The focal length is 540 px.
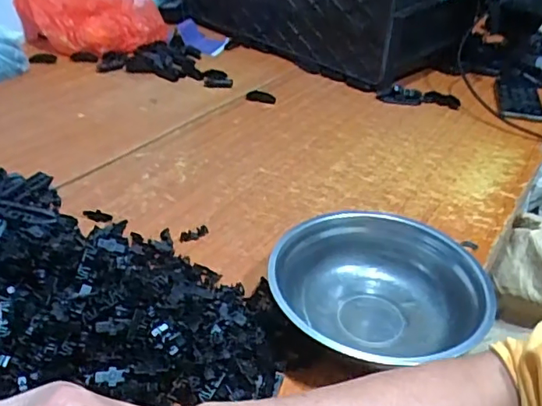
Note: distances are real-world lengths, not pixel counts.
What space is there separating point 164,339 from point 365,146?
52.7 cm

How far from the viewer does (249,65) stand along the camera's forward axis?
1.159 m

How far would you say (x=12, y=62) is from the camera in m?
1.017

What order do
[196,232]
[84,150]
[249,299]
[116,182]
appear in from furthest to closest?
[84,150], [116,182], [196,232], [249,299]

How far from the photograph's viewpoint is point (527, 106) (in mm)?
1069

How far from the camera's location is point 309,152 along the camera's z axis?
832mm

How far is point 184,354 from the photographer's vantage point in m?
0.443

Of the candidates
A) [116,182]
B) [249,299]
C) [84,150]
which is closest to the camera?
[249,299]

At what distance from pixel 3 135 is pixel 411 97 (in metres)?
0.724

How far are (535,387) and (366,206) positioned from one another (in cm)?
43.3

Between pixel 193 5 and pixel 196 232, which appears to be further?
pixel 193 5

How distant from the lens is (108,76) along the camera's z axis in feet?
3.386

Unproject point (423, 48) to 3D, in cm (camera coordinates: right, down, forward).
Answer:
(32.7, -33.0, 114.8)

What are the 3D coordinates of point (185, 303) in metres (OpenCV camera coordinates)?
(-0.076, 0.089, 0.478)

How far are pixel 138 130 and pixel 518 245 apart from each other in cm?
60.8

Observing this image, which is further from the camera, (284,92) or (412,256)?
(284,92)

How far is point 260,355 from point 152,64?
0.782 m

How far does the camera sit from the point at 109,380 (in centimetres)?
42.4

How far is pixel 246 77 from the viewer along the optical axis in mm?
1084

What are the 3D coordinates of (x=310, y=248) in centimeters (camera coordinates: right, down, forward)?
(4.2, 4.9, 57.2)

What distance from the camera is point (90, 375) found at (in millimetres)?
436

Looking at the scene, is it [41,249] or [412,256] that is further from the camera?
[412,256]

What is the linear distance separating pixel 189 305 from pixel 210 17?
1.028 meters
